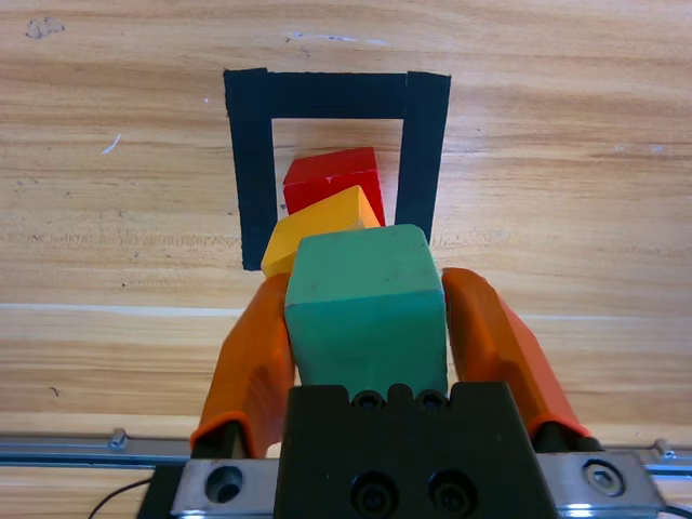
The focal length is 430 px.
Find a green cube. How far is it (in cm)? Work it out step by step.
Pixel: (368, 308)
Edges: (285, 316), (444, 308)
Apparent size = √((444 − 285)² + (316 − 308)²) = 159 px
True size ≈ 4.1 cm
Distance = focal length × true size / apparent size = 430 × 4.1 / 159 = 11.1 cm
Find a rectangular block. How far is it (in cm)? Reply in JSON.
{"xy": [335, 176], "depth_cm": 17.2}
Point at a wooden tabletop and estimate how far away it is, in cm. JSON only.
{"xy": [562, 150], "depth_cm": 20.6}
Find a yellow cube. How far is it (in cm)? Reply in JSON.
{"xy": [319, 226], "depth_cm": 14.2}
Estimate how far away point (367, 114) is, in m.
0.199
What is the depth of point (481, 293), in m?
0.117
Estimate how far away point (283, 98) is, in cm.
19.6
